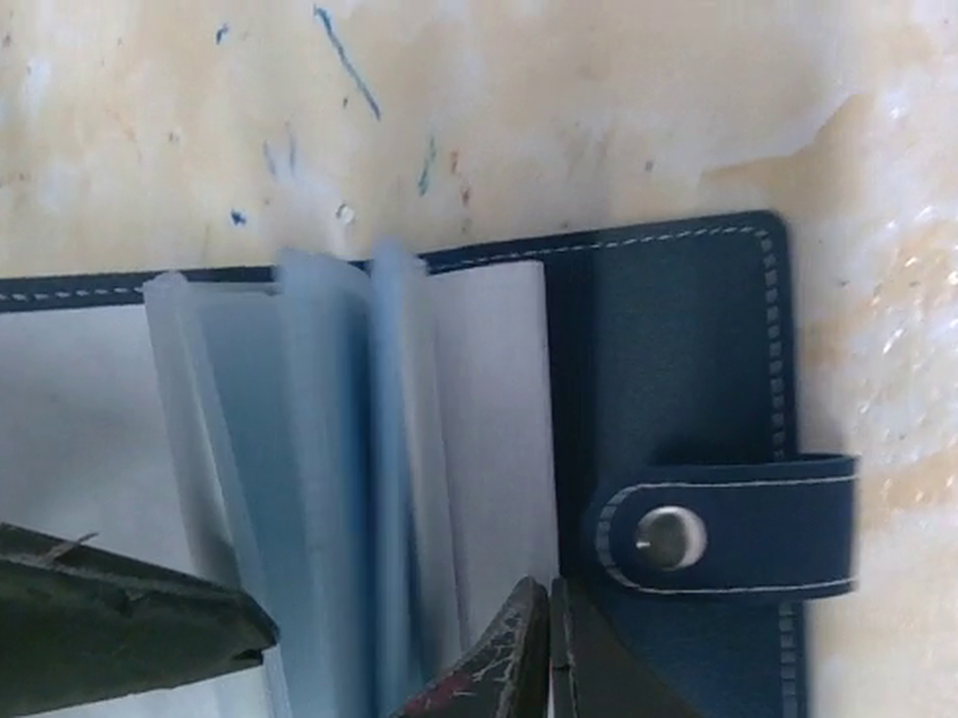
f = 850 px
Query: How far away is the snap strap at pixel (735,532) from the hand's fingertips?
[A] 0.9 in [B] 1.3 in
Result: [B] 1.3 in
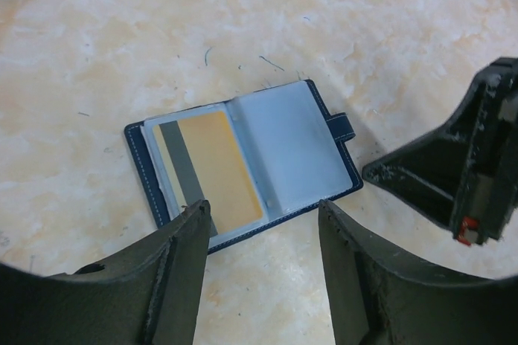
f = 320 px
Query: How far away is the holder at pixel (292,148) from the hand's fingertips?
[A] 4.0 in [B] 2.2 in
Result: [A] 4.0 in
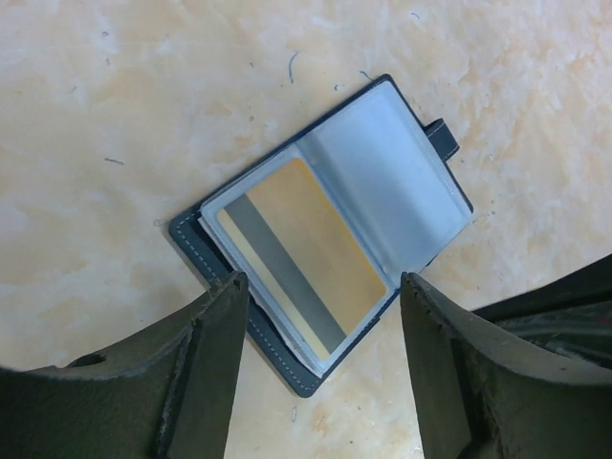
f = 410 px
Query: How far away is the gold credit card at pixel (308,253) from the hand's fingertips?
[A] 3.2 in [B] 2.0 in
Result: [B] 2.0 in
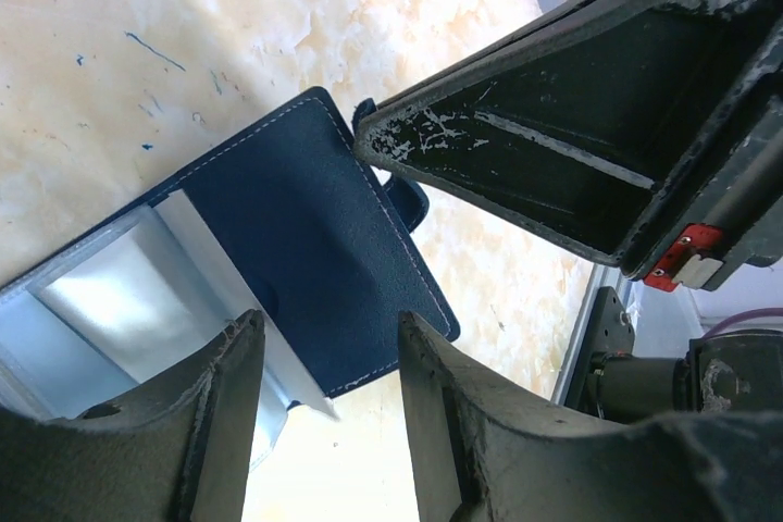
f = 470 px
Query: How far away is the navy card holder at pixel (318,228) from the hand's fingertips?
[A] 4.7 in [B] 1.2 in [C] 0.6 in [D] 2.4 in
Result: [B] 1.2 in
